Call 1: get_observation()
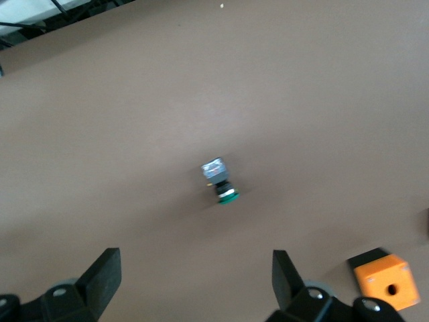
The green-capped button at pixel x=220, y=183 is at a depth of 456mm.
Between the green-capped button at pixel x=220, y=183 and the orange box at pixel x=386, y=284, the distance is 331mm.
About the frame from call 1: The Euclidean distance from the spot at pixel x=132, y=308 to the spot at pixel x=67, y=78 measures 445mm.
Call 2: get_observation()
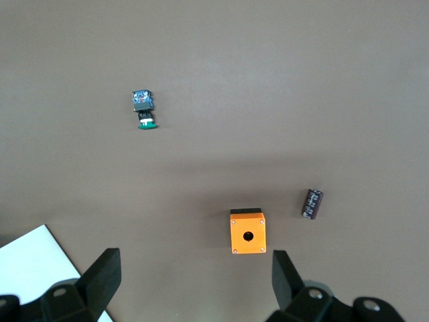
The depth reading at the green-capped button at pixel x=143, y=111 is 551mm.
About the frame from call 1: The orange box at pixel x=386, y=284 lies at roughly 437mm from the camera.
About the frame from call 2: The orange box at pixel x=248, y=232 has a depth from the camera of 566mm.
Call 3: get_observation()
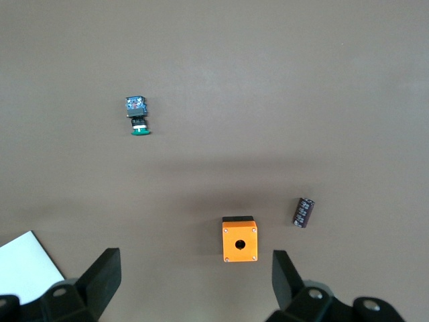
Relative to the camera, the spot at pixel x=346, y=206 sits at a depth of 595mm.
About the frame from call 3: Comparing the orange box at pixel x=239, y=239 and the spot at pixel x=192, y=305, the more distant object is the spot at pixel x=192, y=305.
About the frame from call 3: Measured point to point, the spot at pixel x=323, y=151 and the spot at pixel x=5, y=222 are 754mm apart.
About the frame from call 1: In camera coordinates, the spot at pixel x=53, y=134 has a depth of 462mm.
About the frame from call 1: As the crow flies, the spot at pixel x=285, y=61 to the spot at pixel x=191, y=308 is 493mm.
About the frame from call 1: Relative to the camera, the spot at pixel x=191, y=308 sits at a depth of 498mm.
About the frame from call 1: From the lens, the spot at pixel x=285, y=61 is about 457mm away.
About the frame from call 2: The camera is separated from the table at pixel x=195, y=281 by 638mm.
